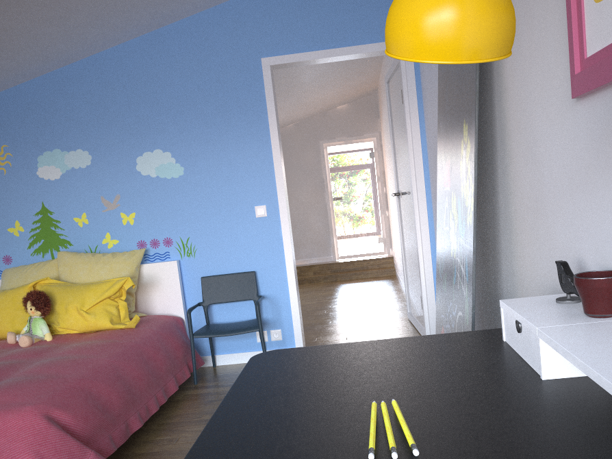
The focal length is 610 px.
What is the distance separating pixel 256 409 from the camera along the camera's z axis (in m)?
1.11

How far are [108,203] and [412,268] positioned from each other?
2.34 meters

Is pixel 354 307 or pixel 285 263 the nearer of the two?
pixel 285 263

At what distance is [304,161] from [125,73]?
21.5 ft

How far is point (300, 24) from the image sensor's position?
13.9 ft

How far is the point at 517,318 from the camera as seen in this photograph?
123 centimetres

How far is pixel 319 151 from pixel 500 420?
999cm

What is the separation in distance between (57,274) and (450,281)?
2.88m

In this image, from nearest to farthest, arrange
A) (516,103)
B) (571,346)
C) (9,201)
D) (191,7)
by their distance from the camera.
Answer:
(571,346) < (516,103) < (191,7) < (9,201)

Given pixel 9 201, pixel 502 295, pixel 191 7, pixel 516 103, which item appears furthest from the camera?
pixel 9 201

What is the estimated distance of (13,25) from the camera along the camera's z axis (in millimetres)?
3540

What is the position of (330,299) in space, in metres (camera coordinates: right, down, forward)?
(0.34, 0.98, 8.49)

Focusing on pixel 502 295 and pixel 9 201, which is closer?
pixel 502 295

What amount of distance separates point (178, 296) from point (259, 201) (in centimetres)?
89

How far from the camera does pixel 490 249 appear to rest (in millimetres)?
2421

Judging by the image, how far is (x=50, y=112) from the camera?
14.5 feet

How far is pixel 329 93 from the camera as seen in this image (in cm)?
912

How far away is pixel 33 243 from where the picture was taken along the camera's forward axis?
4.50 metres

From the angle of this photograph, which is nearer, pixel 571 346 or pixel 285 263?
pixel 571 346

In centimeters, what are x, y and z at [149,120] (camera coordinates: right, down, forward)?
(-110, -77, 437)

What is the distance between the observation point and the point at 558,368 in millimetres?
1085

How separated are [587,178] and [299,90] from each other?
7006 millimetres

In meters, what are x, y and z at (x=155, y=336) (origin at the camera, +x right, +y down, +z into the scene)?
(-0.94, 0.67, 3.77)
